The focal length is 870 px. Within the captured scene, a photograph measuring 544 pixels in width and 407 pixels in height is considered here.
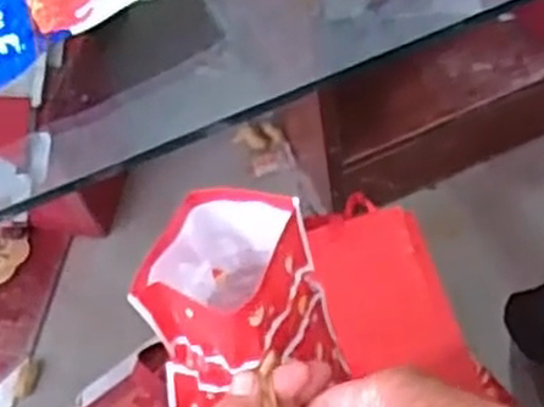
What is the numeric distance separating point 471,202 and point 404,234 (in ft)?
0.883

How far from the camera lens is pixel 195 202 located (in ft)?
1.614

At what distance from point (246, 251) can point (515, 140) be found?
1.959ft

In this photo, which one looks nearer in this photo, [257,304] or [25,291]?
[257,304]

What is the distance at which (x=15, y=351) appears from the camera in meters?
0.883

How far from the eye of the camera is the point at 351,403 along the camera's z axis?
16.29 inches

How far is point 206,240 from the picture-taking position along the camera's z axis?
19.70 inches

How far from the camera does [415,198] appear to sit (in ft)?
2.928

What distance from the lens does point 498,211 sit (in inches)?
35.33

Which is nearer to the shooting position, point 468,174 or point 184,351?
point 184,351

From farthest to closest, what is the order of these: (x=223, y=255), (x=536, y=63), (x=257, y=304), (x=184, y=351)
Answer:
(x=536, y=63) → (x=223, y=255) → (x=184, y=351) → (x=257, y=304)

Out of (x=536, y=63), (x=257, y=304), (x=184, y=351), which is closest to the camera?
(x=257, y=304)

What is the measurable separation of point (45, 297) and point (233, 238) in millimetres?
463

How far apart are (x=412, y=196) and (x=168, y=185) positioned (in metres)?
0.259

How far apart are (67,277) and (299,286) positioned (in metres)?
0.494

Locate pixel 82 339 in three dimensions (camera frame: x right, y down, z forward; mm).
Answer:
(-188, 137, 891)

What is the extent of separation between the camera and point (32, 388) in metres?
0.869

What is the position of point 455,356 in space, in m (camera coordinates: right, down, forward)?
(0.132, 0.110, 0.611)

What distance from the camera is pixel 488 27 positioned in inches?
33.53

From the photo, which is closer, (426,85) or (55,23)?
(55,23)

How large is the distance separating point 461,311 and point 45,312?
0.417m

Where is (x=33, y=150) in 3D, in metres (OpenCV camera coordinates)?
(-0.197, -0.044, 0.756)

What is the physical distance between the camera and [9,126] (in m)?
0.751
